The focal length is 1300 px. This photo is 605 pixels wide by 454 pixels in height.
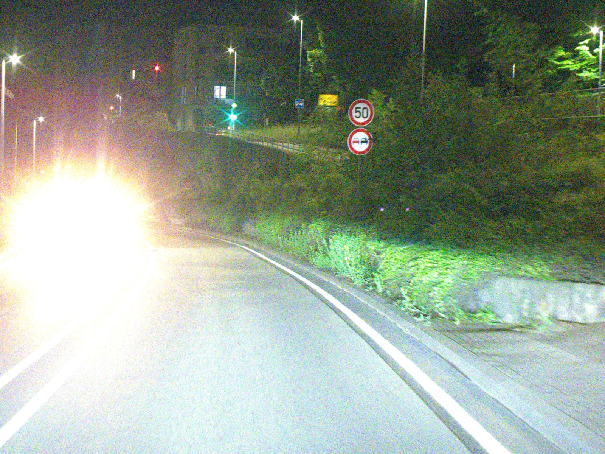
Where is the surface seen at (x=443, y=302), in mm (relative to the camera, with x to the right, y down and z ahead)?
(1802, 954, 16574)

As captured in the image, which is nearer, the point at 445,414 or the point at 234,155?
the point at 445,414

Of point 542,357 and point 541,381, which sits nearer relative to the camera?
point 541,381

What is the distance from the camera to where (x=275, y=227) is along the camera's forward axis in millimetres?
43838

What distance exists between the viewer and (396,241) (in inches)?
815

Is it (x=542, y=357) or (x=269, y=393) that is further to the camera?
(x=542, y=357)

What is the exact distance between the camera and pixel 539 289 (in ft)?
46.0

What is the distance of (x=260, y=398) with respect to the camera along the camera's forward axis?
9.98m

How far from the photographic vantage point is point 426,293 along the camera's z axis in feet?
56.0

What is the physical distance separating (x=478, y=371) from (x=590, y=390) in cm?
167

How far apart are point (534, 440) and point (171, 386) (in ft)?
11.5

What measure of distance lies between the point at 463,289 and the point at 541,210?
1.73 metres

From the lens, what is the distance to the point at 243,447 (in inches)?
316

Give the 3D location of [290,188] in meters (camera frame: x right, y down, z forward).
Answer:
(-0.44, -1.37, 46.48)

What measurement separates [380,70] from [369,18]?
3.19m

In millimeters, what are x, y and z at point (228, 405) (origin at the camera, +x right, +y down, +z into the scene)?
(-549, 1320, 9644)

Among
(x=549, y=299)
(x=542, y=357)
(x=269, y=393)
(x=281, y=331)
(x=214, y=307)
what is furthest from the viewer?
(x=214, y=307)

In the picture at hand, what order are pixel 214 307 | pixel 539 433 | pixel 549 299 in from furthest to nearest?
pixel 214 307, pixel 549 299, pixel 539 433

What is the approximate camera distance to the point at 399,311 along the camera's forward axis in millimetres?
16734

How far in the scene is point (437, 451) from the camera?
7.92 m

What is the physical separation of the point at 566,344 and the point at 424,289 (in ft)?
17.4

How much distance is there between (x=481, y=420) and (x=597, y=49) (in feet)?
151

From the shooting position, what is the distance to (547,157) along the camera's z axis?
58.9ft
